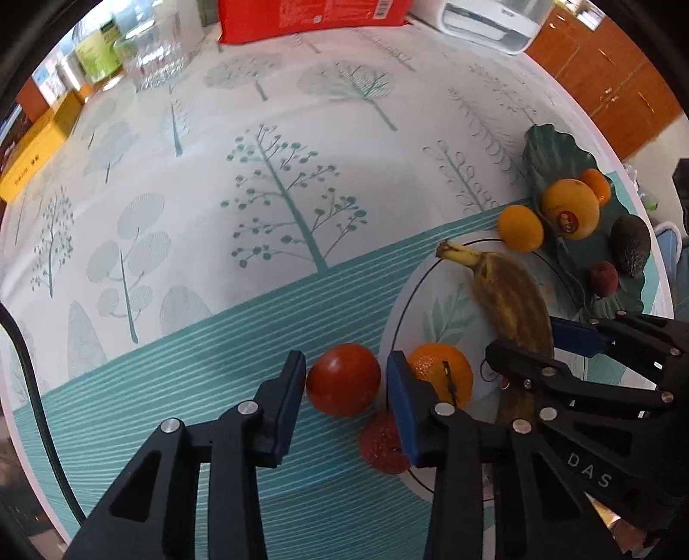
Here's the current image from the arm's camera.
[request] Would choosing the red tomato at (x=343, y=381) be an error if the request was for whichever of the red tomato at (x=343, y=381) and the banana is further left in the image?
[reply] No.
[request] If the banana should be pushed toward the red tomato at (x=343, y=381), do the fingers go on its right or left side in the camera image?
[reply] Right.
